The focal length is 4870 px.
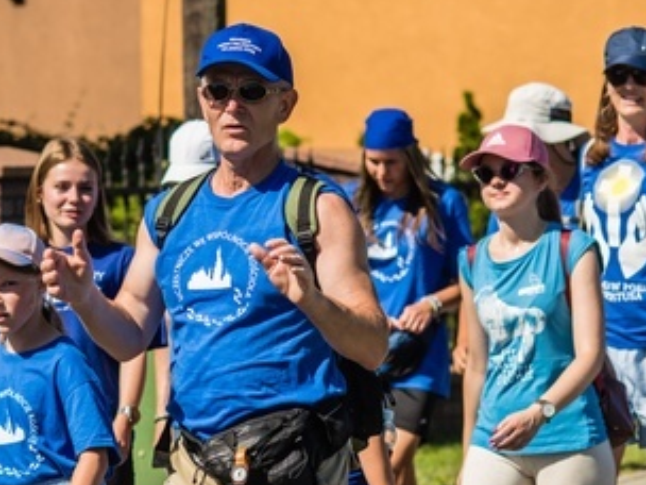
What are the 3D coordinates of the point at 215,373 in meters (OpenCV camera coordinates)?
(-0.25, 0.30, 11.35)

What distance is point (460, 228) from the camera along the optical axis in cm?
1814

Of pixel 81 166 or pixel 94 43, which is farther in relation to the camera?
pixel 94 43

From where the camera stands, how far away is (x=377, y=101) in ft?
133

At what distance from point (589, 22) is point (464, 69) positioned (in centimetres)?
144

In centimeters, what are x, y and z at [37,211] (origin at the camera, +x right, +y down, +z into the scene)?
(-89, -10, 1523)

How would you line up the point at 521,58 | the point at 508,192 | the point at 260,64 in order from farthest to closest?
1. the point at 521,58
2. the point at 508,192
3. the point at 260,64

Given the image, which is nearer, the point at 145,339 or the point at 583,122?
the point at 145,339

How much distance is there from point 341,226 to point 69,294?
647 mm

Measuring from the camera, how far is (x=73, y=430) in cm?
1258

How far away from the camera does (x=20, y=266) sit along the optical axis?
12.6 meters

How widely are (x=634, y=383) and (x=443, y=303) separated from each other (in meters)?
1.24

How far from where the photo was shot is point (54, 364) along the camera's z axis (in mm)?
12846

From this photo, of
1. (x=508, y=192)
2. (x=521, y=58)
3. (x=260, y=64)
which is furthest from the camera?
(x=521, y=58)

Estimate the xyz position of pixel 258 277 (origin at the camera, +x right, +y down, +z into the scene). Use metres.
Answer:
(-0.15, 0.08, 11.18)

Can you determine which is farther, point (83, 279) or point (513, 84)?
point (513, 84)

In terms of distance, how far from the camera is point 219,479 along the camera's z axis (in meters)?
11.3

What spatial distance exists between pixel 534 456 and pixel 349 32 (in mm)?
26572

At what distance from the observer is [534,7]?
38.9 m

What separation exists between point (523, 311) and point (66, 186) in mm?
1529

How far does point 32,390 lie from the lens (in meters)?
12.9

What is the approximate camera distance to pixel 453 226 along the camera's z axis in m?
18.1

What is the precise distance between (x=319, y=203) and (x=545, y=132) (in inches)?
256
